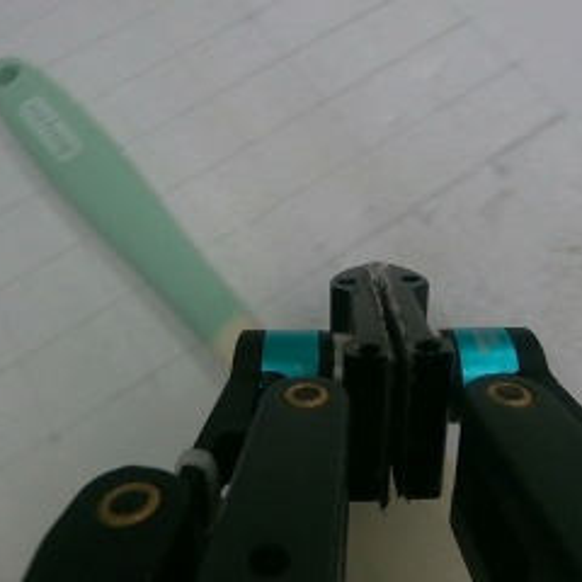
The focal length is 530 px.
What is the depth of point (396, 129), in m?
0.135
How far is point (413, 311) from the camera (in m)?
0.083
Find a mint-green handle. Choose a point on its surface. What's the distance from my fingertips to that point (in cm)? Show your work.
Where the fingertips would meet: pixel (362, 321), depth ≈ 11.2 cm
Mint-green handle: pixel (71, 149), depth ≈ 14.0 cm
Ahead = object depth - fingertip depth = 14.0 - 11.2 = 2.8 cm
Right of the fingertips ≈ -7.5 cm
Down from the fingertips ≈ -4.4 cm
Total distance = √(ahead² + right² + down²) = √(2.8² + (-7.5)² + (-4.4)²) = 9.1 cm
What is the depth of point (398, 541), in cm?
10.1
